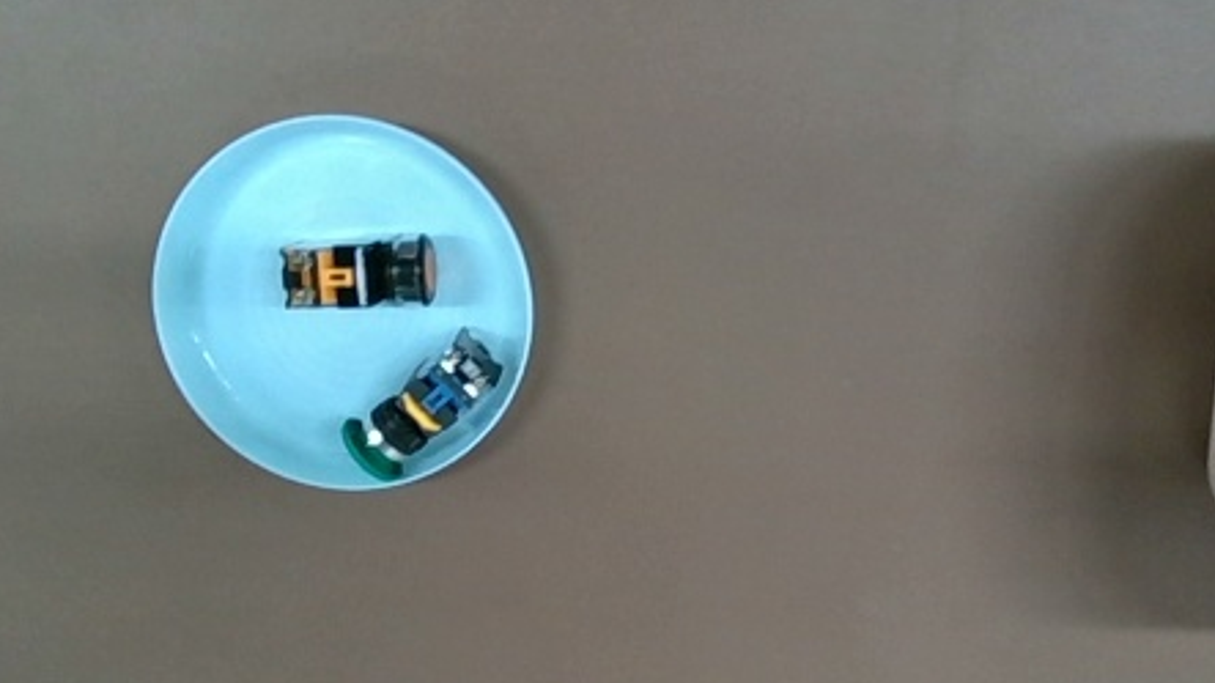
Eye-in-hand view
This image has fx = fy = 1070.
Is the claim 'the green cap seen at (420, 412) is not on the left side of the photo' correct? No.
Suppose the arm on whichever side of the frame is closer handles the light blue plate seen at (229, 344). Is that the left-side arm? Yes.
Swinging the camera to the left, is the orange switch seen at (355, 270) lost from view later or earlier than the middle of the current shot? Later.
